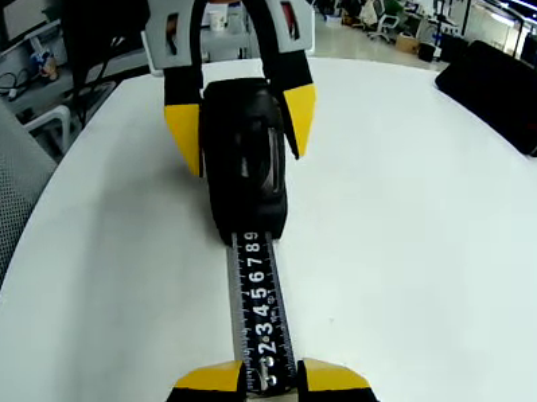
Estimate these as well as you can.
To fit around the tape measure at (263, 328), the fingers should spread 2 cm.
